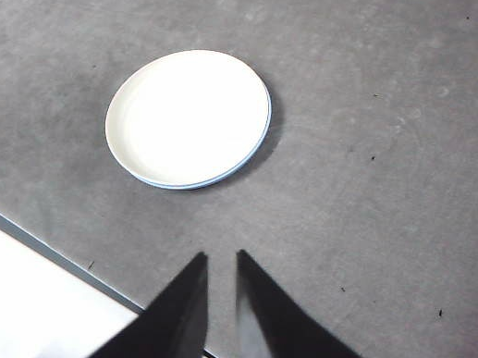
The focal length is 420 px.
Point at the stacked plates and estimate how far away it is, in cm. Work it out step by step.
Location: (187, 117)
Edge pixels: (133, 175), (245, 63)
Size in pixels = sqrt((245 - 133)^2 + (175 - 63)^2) = 158 px
Real size ≈ 19.9 cm
Depth = focal length * real size / size in pixels = 420 * 19.9 / 158 = 52.9 cm
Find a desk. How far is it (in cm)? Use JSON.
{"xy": [380, 177], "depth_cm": 43.7}
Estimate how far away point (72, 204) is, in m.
0.513
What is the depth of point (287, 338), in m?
0.077
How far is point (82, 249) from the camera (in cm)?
47.6
